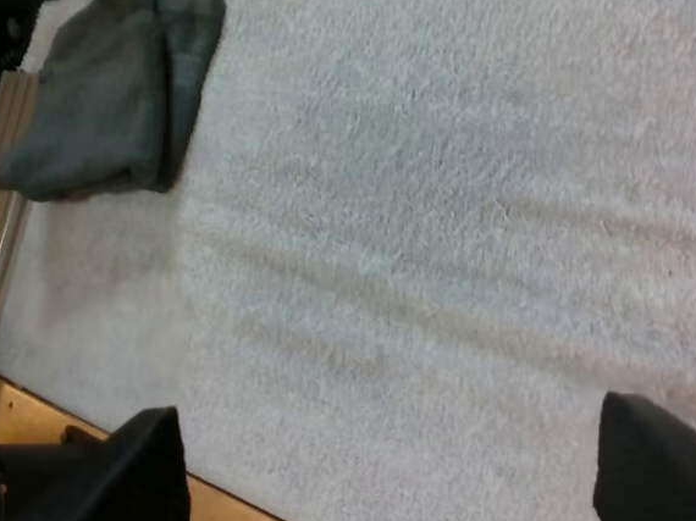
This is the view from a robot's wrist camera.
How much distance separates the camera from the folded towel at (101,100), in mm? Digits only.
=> 573
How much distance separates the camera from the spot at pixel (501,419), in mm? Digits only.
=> 377
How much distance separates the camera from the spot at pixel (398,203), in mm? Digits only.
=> 437
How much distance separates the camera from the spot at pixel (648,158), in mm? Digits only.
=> 357
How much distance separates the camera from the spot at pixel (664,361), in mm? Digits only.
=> 337
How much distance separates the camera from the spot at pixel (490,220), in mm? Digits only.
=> 400
